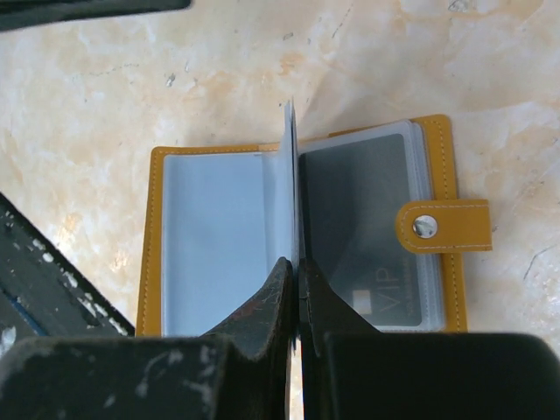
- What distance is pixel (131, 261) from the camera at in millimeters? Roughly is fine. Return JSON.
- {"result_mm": 275}
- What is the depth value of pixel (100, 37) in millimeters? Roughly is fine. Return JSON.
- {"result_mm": 277}
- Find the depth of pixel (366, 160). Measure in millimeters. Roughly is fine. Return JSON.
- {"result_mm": 173}
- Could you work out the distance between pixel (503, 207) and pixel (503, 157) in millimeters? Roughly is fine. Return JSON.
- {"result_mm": 22}
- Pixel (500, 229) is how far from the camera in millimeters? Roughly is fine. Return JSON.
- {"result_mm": 159}
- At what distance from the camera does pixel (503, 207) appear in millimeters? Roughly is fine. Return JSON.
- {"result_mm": 158}
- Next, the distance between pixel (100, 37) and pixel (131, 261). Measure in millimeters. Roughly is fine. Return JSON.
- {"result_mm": 160}
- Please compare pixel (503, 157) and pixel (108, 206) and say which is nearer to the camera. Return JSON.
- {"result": "pixel (503, 157)"}
